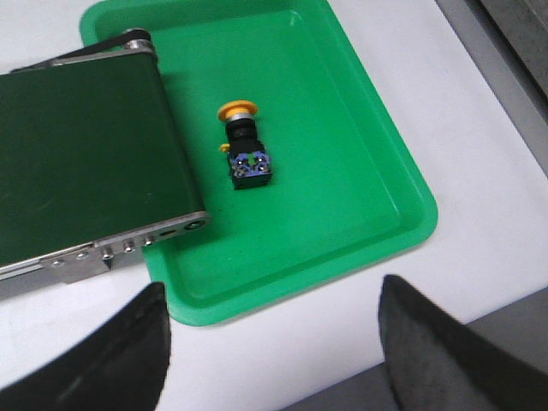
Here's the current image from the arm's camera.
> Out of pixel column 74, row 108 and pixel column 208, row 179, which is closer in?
pixel column 74, row 108
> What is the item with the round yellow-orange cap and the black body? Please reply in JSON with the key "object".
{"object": "push-button switch"}
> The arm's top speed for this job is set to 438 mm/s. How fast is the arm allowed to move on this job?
The arm's top speed is set to 438 mm/s.
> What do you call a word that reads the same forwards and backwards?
It's called a palindrome.
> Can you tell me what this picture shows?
A push-button switch with a yellow-orange cap lies in a green tray on a white surface, next to a dark green box-like device with metal edges, with two dark gripper fingers at the bottom.
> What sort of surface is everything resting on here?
A plain white tabletop
